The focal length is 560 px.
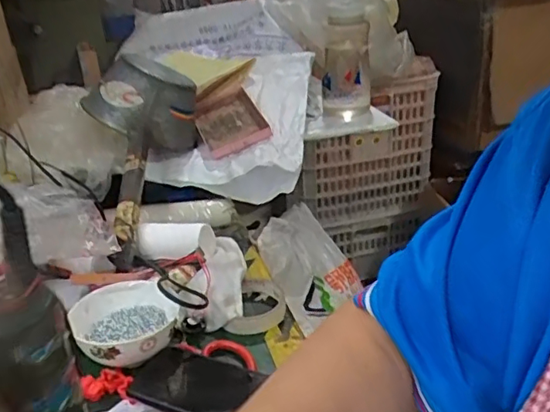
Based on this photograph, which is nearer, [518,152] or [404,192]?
[518,152]

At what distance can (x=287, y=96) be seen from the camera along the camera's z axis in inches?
41.05

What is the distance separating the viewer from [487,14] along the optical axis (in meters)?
1.357

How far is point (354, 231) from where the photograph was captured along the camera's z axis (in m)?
1.612

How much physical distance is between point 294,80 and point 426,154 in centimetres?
65.9

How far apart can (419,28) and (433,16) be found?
0.063m

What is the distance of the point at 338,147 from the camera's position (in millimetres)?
1523

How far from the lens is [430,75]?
1548mm

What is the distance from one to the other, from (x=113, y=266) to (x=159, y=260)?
5.7cm

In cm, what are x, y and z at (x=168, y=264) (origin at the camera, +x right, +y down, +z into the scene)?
(-13.4, 7.3, 69.8)

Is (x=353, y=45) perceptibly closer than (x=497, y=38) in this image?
Yes

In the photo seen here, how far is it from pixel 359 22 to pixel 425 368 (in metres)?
0.865

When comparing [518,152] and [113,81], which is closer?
[518,152]

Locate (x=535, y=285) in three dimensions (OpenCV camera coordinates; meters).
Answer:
(0.111, 0.034, 0.241)

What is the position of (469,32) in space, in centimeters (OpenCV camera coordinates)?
(54.3, -48.8, 157.9)

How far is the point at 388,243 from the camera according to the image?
5.377 feet

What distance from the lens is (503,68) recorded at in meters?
1.378

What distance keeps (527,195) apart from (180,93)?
74.5cm

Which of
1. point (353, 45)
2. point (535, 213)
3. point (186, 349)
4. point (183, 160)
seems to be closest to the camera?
point (535, 213)

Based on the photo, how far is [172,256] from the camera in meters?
0.736

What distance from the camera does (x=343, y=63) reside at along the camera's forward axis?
1055 mm

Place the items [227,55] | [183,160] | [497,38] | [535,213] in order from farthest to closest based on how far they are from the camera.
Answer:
[227,55]
[497,38]
[183,160]
[535,213]

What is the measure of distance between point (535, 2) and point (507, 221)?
1.279 meters
